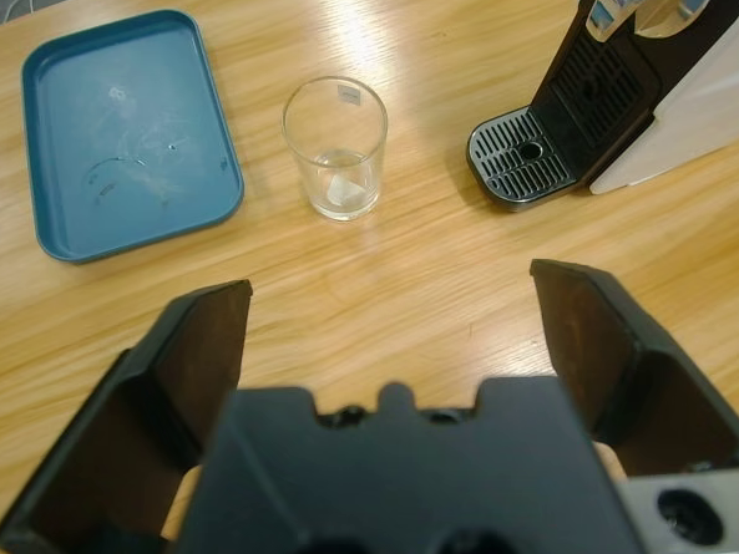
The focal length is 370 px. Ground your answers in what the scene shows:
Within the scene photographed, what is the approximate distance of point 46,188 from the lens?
33.5 cm

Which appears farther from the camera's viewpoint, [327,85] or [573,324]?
[327,85]

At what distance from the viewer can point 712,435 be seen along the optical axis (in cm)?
5.7

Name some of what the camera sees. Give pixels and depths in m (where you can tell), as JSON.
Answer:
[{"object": "teal tray", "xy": [115, 122], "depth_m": 0.358}, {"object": "clear glass tumbler", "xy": [335, 150]}, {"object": "white coffee machine", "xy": [677, 75], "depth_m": 0.212}]

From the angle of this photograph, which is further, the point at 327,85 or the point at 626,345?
the point at 327,85

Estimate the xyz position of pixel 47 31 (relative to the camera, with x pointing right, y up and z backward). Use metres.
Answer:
(-0.326, 0.249, -0.394)

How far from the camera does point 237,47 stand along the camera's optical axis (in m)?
0.388

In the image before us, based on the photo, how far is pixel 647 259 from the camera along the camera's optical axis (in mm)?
321

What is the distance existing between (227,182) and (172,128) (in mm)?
76

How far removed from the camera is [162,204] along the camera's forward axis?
0.332 meters

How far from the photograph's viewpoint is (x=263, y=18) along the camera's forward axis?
40.0cm

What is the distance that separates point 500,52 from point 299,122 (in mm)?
245

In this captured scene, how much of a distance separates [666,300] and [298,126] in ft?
1.098

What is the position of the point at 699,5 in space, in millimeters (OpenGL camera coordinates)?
(168, 139, -184)

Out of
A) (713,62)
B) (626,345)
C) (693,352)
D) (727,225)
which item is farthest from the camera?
(727,225)

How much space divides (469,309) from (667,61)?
0.199 metres

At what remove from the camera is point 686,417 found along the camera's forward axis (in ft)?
0.206

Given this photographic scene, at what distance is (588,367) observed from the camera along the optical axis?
0.086 m
